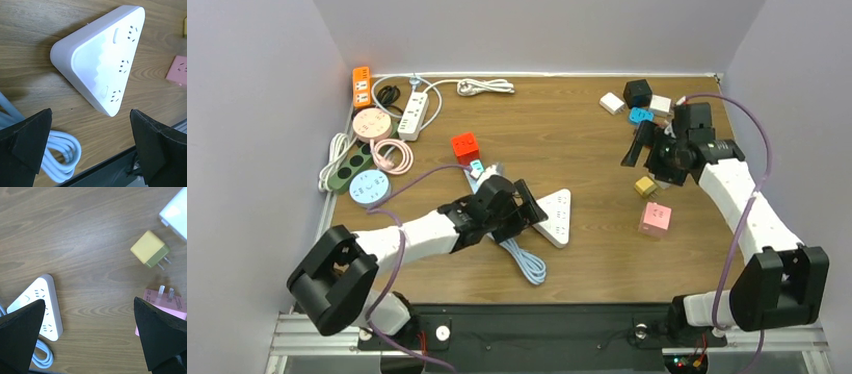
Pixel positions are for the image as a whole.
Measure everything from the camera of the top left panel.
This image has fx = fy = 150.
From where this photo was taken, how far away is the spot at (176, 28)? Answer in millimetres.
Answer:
around 311 millimetres
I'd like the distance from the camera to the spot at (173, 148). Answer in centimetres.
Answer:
around 6.9 centimetres
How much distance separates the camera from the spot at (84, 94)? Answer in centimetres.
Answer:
around 19.2 centimetres
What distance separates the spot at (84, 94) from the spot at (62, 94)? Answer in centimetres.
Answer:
around 2.9 centimetres
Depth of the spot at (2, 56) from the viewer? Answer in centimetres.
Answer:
around 14.2 centimetres
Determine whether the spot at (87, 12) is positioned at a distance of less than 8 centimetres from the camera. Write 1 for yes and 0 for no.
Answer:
0
